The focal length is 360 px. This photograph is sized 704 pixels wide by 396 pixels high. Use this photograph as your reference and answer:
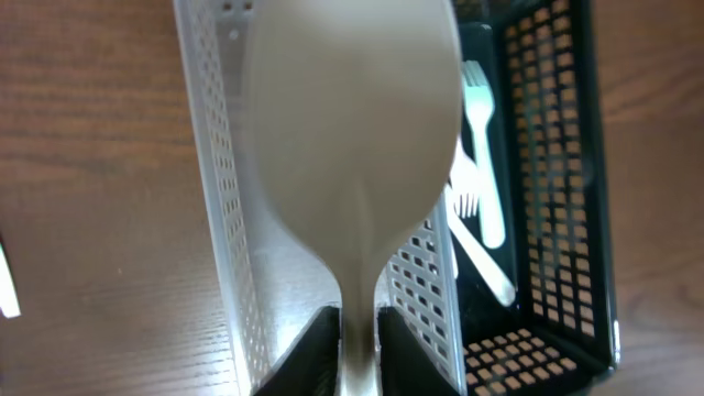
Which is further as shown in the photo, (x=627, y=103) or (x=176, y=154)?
(x=627, y=103)

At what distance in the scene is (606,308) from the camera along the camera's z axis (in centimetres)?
24.5

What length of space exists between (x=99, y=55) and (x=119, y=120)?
0.044 metres

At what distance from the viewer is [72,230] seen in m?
0.235

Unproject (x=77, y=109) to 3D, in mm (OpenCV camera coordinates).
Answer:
(-183, -59, 233)

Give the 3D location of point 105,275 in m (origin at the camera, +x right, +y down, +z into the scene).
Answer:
(-0.171, 0.053, 0.242)

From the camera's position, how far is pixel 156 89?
24.4 centimetres

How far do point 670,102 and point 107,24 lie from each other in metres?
0.512

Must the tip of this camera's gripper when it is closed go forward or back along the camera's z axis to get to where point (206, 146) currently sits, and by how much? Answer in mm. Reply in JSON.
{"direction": "forward", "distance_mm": 77}

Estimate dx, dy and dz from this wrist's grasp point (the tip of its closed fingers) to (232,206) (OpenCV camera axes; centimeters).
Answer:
(-7.6, -2.9, 12.9)

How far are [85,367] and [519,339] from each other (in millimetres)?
328

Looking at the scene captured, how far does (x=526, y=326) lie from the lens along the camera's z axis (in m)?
0.310

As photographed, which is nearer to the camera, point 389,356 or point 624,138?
point 389,356

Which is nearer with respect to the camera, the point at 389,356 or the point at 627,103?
the point at 389,356

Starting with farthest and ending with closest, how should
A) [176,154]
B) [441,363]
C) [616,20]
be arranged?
[616,20] > [176,154] > [441,363]

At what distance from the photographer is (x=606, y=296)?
24.4 centimetres

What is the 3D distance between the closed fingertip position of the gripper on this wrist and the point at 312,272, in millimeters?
186

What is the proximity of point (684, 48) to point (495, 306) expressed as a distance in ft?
1.114

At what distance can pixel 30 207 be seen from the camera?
0.229 m

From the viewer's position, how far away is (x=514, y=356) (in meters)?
0.280

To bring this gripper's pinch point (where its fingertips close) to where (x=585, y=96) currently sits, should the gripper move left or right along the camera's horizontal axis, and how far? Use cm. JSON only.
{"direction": "right", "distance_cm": 15.3}

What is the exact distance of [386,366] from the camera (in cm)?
6.5

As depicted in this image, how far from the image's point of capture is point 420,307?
244mm

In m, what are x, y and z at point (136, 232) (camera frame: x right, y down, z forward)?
(-0.151, 0.024, 0.246)

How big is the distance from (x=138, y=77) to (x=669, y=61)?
1.617 feet

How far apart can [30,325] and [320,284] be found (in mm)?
193

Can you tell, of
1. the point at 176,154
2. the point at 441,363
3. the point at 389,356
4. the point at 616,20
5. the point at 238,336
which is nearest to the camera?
the point at 389,356
